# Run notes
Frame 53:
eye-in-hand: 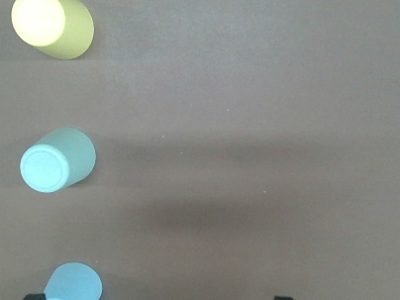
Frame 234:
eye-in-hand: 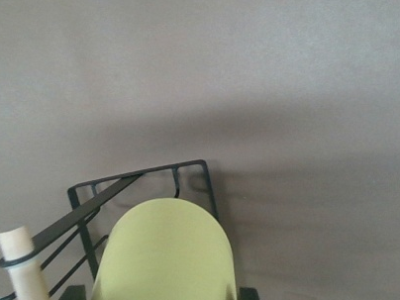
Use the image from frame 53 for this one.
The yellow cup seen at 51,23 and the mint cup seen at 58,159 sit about 14.3 cm from each other.
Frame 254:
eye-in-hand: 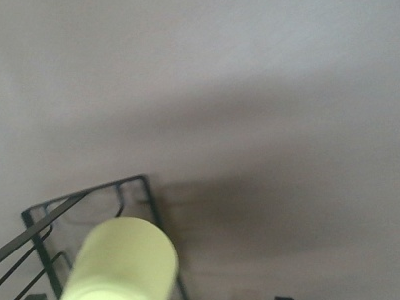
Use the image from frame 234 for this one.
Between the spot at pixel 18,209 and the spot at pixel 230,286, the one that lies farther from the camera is the spot at pixel 18,209.
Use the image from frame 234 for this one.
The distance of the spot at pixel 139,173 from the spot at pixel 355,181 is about 18.1 cm.
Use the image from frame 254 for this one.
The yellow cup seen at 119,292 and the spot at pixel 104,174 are 17.0 cm apart.
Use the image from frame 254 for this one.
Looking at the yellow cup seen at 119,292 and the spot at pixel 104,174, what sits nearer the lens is the yellow cup seen at 119,292.
